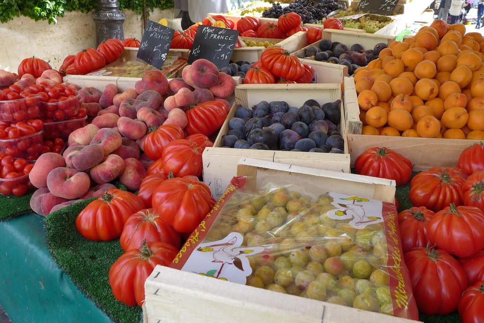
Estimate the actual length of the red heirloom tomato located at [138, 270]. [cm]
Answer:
Around 11.2 cm, longest side.
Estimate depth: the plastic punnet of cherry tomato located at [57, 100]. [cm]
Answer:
Estimated at 110.9 cm.
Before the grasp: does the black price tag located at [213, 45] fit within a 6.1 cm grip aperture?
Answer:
no
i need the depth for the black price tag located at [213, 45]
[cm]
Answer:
I'd estimate 146.6 cm.
